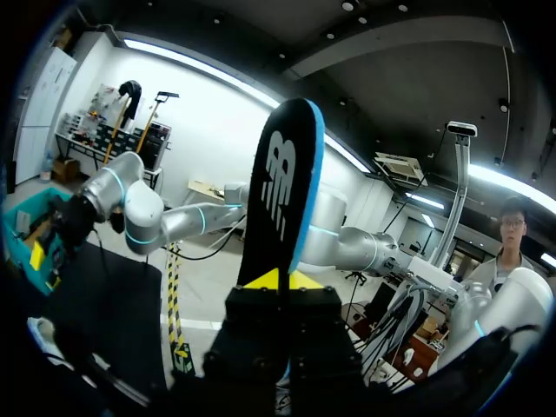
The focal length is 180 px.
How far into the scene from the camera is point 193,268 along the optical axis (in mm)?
1885

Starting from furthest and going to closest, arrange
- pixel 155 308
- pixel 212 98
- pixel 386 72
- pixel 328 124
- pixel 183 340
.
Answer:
pixel 328 124 → pixel 212 98 → pixel 386 72 → pixel 183 340 → pixel 155 308

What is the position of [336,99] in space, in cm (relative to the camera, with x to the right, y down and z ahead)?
(113.9, -219.0, 324.8)

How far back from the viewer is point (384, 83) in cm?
219.0

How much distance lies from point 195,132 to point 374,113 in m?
3.53

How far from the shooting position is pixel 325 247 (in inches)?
13.21

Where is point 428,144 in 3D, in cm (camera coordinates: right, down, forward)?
(326.4, -133.1, 293.4)

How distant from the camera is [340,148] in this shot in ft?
11.89

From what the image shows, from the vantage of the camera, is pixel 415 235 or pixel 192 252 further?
pixel 415 235

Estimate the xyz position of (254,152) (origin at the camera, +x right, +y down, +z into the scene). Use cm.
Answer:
(-50.6, -94.4, 320.8)

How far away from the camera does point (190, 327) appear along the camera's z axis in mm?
1091

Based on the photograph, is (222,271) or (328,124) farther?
(328,124)

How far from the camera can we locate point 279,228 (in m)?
0.12

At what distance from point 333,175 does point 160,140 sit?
3644mm

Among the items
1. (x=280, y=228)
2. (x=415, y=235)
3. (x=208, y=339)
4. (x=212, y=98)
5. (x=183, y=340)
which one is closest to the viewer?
(x=280, y=228)

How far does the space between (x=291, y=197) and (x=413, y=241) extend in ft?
25.51

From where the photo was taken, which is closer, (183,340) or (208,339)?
(183,340)

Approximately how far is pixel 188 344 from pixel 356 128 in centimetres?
458.9

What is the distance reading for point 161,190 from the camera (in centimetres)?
267.3

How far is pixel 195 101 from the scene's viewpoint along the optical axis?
246.5 cm

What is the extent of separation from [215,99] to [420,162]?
4.44m

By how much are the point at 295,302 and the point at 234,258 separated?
107.95 inches

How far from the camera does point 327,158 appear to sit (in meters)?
4.00
